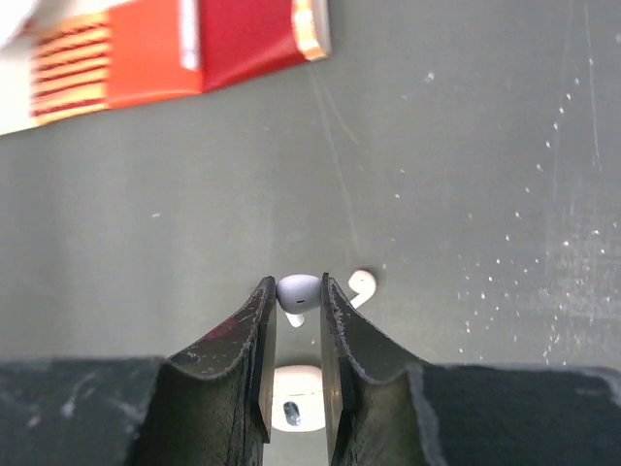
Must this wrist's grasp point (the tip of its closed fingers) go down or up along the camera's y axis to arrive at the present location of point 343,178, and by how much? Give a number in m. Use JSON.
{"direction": "up", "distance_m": 0.060}

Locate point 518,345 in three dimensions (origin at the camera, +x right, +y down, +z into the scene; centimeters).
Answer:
(12.9, 6.7, 23.3)

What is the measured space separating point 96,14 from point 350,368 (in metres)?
0.386

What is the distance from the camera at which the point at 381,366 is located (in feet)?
0.231

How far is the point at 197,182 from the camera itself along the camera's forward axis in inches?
12.02

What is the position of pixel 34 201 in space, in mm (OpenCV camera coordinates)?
(-274, -34, 373)

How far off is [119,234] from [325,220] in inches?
7.60

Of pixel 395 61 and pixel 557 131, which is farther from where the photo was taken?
pixel 395 61

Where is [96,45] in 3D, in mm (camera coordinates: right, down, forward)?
(-185, -166, 326)

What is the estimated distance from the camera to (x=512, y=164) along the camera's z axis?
0.746 ft

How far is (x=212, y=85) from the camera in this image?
0.288 metres

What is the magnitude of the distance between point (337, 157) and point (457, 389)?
0.242 meters

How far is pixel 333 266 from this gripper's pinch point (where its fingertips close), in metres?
0.123

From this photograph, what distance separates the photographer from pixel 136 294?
336 mm

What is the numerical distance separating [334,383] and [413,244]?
17.9 centimetres

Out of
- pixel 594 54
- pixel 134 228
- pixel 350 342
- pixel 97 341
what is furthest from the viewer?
pixel 97 341

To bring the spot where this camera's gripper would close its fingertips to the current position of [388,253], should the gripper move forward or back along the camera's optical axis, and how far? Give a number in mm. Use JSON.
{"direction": "forward", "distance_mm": 108}

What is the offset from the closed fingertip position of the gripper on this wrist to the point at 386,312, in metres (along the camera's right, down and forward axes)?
(0.056, 0.032, 0.111)

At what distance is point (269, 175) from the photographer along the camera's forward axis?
0.929 feet

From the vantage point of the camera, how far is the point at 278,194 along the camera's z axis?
0.923ft

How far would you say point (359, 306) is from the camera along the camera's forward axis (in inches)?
10.49

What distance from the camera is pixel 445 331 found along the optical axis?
247 mm

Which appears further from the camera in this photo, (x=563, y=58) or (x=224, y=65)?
(x=224, y=65)

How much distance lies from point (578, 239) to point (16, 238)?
1.598 feet

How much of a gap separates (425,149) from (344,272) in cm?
9.8

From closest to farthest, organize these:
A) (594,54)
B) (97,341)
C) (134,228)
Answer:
(594,54) → (134,228) → (97,341)

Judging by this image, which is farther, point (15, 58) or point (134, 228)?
point (15, 58)
